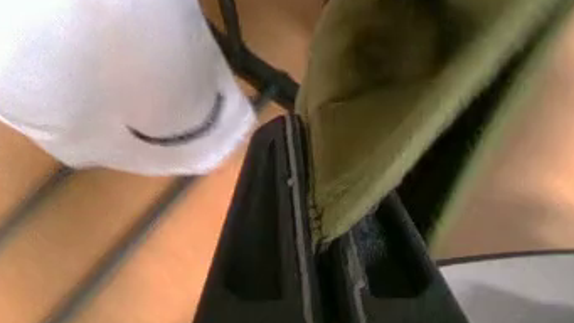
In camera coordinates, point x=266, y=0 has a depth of 36.3 in.
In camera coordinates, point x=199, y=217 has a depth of 30.8 in.
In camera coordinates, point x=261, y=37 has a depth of 35.2 in.
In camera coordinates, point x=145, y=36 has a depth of 14.7 in.
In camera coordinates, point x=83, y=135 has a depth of 19.3 in.
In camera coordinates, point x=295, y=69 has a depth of 34.1 in.
